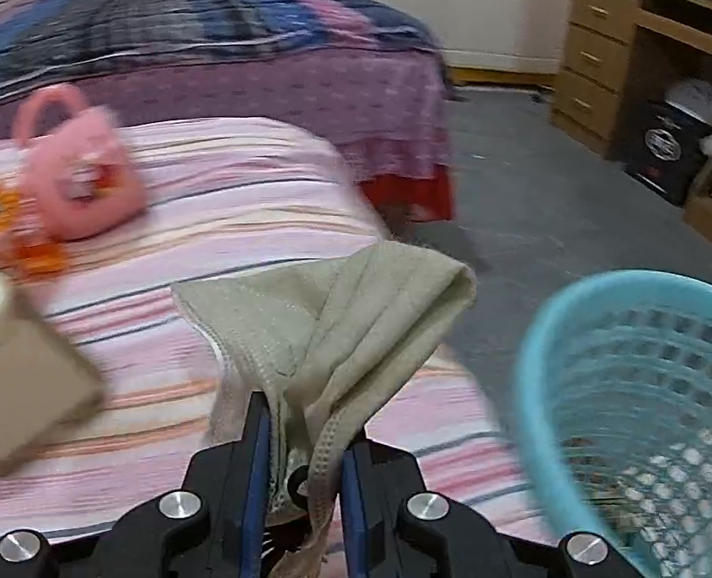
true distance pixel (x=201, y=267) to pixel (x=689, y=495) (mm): 403
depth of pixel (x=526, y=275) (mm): 1182
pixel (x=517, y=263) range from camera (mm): 1221
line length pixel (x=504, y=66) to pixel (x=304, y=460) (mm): 2739
